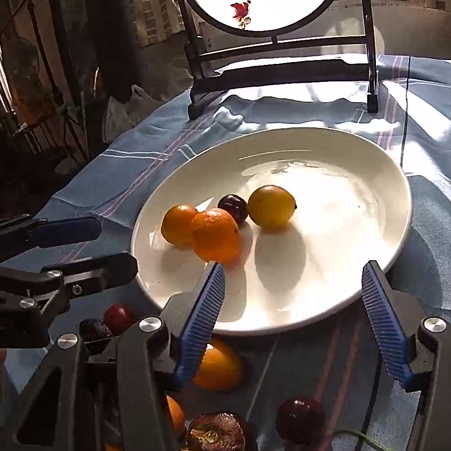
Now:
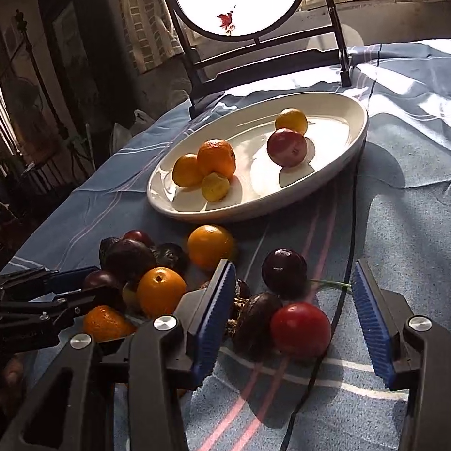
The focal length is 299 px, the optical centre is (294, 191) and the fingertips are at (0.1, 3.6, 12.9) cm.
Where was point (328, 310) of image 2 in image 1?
out of view
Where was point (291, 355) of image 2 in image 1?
out of view
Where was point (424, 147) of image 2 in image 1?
out of view
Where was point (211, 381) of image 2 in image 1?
out of view
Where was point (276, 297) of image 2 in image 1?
out of view
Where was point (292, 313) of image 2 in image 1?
out of view
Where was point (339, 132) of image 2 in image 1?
[372, 213]
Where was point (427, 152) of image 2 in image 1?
out of view
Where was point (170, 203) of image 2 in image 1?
[158, 268]
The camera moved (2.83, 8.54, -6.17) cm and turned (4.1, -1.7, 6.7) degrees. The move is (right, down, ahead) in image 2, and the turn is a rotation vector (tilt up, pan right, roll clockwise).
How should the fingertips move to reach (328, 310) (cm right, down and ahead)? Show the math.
Match in image 1: out of view, so can't triangulate
Depth ~ 16.5 cm
Right of the camera ~ 2.0 cm
Down from the camera ~ 7.0 cm
From the fingertips = (right, down, depth) - fingertips = (2.0, 7.0, 16.5) - (0.1, 3.6, 12.9) = (1.9, 3.4, 3.6) cm
Between the fingers? no
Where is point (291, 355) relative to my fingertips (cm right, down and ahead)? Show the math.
Match in image 1: out of view, so can't triangulate
Depth ~ 13.1 cm
Right of the camera ~ -0.2 cm
Down from the camera ~ 8.0 cm
From the fingertips = (right, down, depth) - fingertips = (-0.2, 8.0, 13.1) - (0.1, 3.6, 12.9) = (-0.3, 4.4, 0.2) cm
Between the fingers? no
